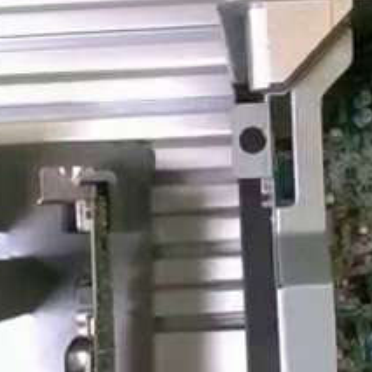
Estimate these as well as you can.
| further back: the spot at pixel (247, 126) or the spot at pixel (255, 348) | spot at pixel (255, 348) |
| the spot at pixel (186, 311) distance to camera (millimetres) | 378 |
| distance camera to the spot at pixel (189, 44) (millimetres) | 390 |
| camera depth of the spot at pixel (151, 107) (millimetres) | 390 |
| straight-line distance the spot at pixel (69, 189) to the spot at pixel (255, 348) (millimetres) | 139 |
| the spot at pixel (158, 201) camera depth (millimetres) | 386 |
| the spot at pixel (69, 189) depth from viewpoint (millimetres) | 283 |
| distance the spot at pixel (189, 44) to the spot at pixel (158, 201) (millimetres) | 90 |
